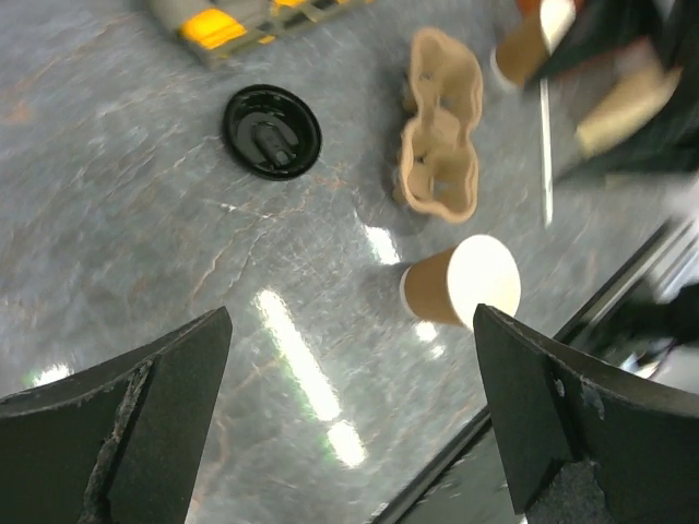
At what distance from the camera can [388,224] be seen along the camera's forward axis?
45.3 centimetres

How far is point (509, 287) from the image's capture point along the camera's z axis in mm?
406

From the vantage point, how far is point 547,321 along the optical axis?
1.842 ft

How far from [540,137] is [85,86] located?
547 millimetres

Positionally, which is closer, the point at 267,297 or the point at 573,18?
the point at 573,18

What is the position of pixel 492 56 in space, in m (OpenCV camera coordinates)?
(0.183, -0.279, 0.572)

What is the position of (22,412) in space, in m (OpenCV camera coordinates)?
(-0.049, 0.022, 0.063)

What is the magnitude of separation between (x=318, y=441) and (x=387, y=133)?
12.64 inches

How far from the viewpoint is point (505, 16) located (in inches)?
23.69

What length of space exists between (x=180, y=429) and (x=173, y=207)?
27.7 cm

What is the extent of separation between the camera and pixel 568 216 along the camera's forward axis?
2.011 feet

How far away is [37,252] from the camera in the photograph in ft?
0.983

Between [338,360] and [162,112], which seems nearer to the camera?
[162,112]

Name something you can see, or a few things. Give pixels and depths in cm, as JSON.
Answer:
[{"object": "two-hole pulp carrier", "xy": [440, 124], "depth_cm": 44.7}, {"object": "loose black lid", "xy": [272, 131], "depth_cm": 39.3}, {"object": "white stick", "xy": [546, 141], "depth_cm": 60.7}, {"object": "open tan cup", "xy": [459, 286], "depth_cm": 37.1}]

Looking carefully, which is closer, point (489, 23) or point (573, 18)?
point (573, 18)

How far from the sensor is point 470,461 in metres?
0.465

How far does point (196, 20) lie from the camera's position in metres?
0.341

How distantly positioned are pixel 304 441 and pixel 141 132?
29.5cm
